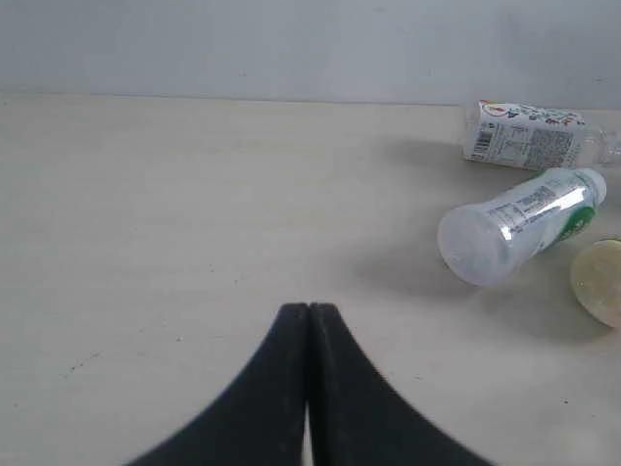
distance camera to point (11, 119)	58.1 centimetres
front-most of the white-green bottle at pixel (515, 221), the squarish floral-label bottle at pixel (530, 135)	The white-green bottle
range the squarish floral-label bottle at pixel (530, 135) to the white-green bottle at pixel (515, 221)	19.2 centimetres
